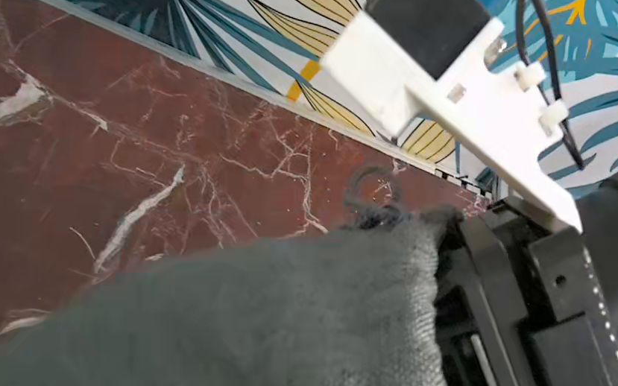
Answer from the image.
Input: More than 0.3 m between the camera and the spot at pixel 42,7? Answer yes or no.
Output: yes
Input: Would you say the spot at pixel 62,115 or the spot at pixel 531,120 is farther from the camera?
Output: the spot at pixel 62,115
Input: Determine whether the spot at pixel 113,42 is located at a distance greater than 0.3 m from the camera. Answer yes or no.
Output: yes
